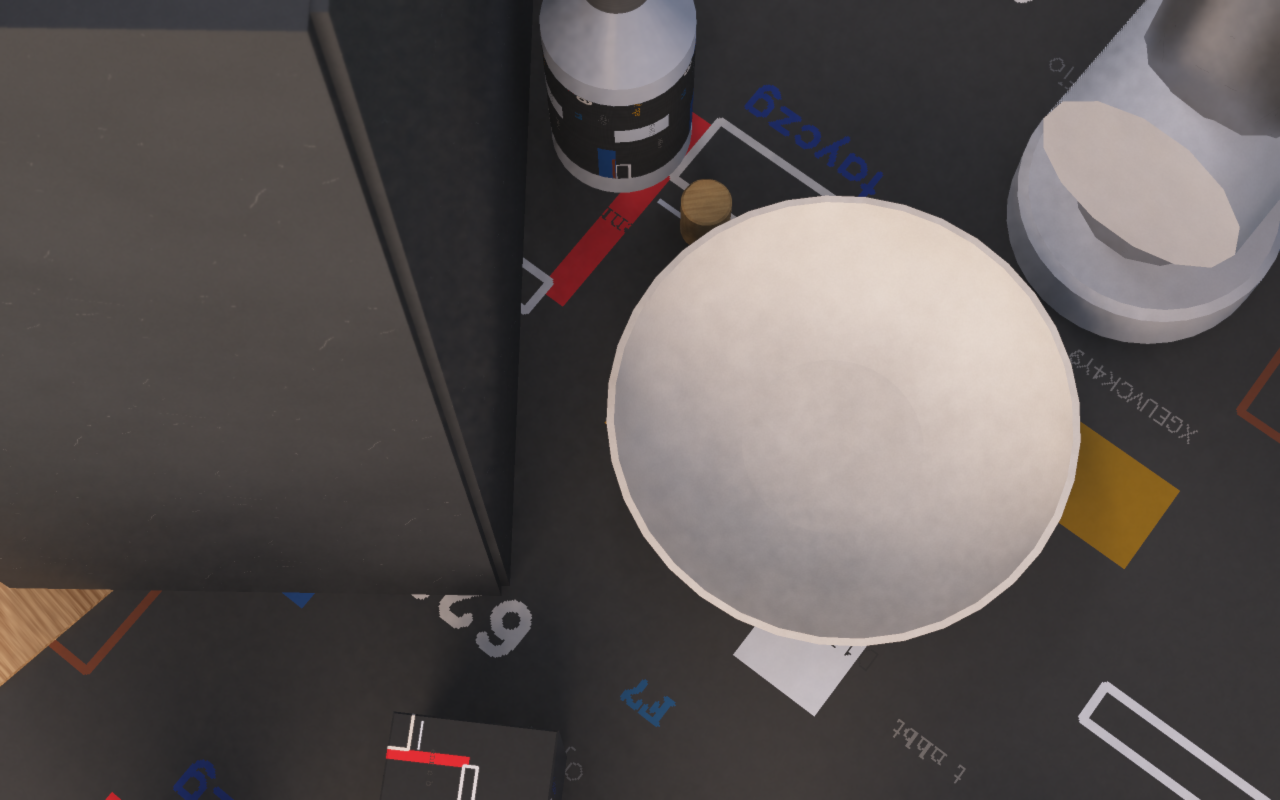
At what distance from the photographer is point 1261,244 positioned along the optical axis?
2.692 ft

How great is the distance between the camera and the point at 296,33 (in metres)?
0.35

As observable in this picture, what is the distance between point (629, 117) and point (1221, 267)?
26.2 centimetres

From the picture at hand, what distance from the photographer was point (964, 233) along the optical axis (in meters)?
0.81

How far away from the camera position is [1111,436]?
0.83m

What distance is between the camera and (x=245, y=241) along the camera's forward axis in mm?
448

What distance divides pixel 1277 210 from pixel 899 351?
17.3 cm

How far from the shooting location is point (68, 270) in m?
0.47

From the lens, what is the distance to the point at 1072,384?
2.573ft

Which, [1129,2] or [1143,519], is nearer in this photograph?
[1143,519]

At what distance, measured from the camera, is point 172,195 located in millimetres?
424

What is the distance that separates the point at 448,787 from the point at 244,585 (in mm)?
143

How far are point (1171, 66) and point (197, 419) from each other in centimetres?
36.8

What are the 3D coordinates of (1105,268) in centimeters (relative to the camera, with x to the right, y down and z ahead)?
(19.9, -5.6, 81.7)

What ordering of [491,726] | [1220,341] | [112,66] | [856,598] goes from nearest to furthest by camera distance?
[112,66]
[491,726]
[856,598]
[1220,341]

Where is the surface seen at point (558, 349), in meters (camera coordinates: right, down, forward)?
(-0.036, -0.022, 0.844)

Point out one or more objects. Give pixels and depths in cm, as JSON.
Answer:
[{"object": "bowl", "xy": [843, 420], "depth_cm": 82.9}]

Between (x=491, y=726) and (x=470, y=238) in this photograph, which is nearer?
(x=470, y=238)
